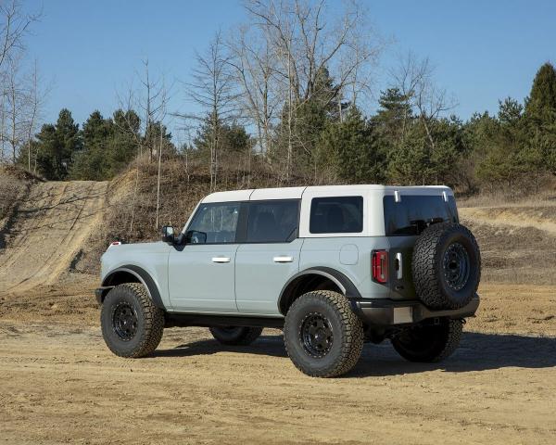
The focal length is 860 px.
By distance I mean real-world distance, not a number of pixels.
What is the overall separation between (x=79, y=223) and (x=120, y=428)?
2781 centimetres

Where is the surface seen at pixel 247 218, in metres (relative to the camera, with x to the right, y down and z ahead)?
(-0.37, -0.05, 10.48)

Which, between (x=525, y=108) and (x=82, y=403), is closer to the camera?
(x=82, y=403)

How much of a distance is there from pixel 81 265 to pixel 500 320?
1617 cm

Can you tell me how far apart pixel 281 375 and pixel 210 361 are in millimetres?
1598

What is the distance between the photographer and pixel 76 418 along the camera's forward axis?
24.5 feet

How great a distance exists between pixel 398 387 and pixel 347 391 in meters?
0.61

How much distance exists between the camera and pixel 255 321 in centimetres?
1040

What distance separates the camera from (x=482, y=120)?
5547 centimetres

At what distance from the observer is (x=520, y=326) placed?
47.2 feet

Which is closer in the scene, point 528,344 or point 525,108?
point 528,344

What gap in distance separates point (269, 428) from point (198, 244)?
4208mm

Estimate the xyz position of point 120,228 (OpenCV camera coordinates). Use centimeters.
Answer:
(-611, 23, 3334)

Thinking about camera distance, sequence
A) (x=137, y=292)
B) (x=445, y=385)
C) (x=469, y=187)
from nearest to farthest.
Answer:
(x=445, y=385) < (x=137, y=292) < (x=469, y=187)

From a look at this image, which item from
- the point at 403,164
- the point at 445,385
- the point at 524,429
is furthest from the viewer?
the point at 403,164

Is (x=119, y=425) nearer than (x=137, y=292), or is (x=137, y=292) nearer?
(x=119, y=425)

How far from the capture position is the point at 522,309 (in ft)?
54.5

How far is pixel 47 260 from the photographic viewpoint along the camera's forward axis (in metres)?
28.6

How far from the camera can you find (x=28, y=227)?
109 feet

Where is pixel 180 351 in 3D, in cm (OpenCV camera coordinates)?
(-136, 180, 1201)

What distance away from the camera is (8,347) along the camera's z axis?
40.2ft

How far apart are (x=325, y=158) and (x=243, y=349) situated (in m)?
29.2

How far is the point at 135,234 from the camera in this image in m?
33.3
